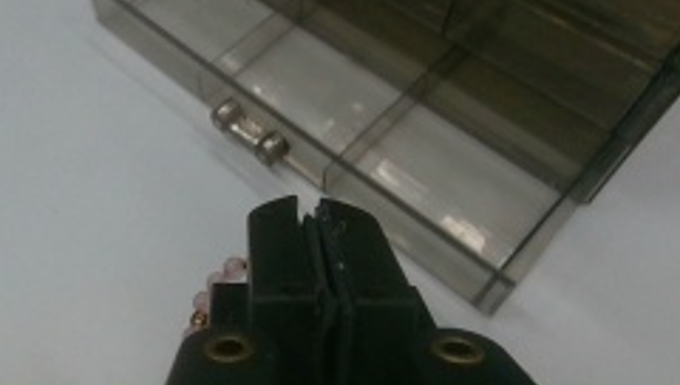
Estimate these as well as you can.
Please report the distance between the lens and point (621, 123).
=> about 22.8 cm
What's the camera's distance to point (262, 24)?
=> about 28.6 cm
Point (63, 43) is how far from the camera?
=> about 28.5 cm
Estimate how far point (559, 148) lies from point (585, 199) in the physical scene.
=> about 2.3 cm
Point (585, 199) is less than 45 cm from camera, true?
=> yes
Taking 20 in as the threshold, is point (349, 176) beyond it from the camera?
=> no
